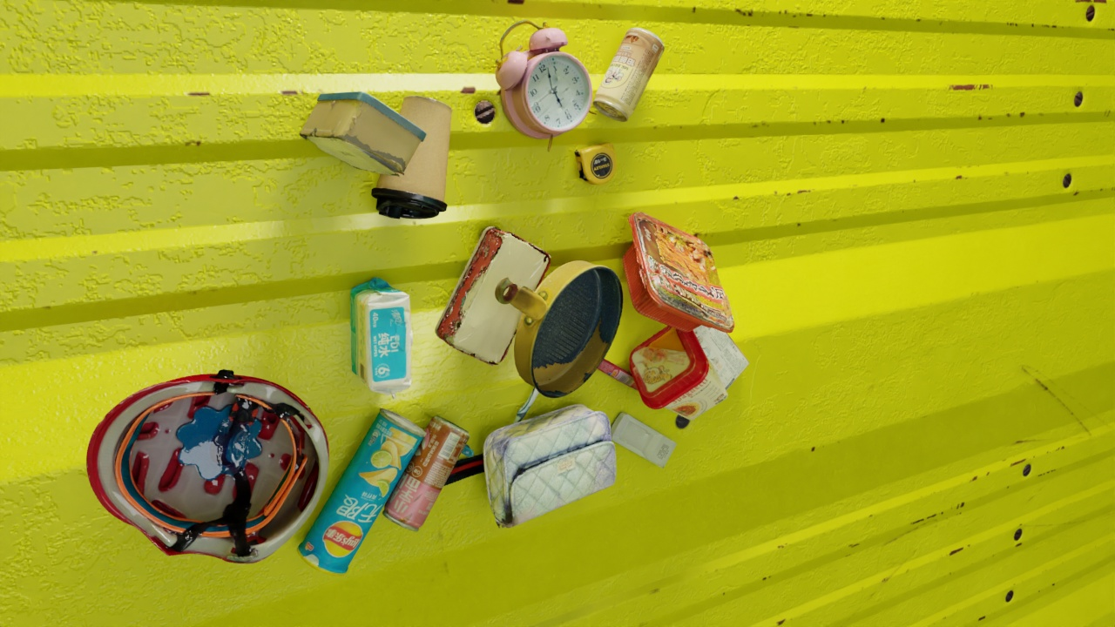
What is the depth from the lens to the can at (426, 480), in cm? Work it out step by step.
Edge pixels: (453, 424), (400, 525)
True span across the line of sight ~ 15.4 cm
Span in pixels = sqrt((453 - 400)**2 + (525 - 424)**2) = 114 px
Focal length ~ 800 px
Distance from the camera = focal length * true span / span in pixels = 800 * 15.4 / 114 = 108.1 cm
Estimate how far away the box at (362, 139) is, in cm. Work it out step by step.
Edge pixels: (315, 104), (413, 156)
True span across the line of sight ~ 12.3 cm
Span in pixels = sqrt((413 - 315)**2 + (156 - 104)**2) = 111 px
Distance from the camera = focal length * true span / span in pixels = 800 * 12.3 / 111 = 88.6 cm
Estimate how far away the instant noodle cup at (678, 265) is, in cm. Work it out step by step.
Edge pixels: (629, 216), (731, 332)
True span across the line of sight ~ 22.5 cm
Span in pixels = sqrt((731 - 629)**2 + (332 - 216)**2) = 154 px
Distance from the camera = focal length * true span / span in pixels = 800 * 22.5 / 154 = 116.9 cm
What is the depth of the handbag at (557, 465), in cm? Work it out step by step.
Edge pixels: (485, 484), (614, 444)
True span across the line of sight ~ 19.2 cm
Span in pixels = sqrt((614 - 485)**2 + (484 - 444)**2) = 135 px
Distance from the camera = focal length * true span / span in pixels = 800 * 19.2 / 135 = 113.8 cm
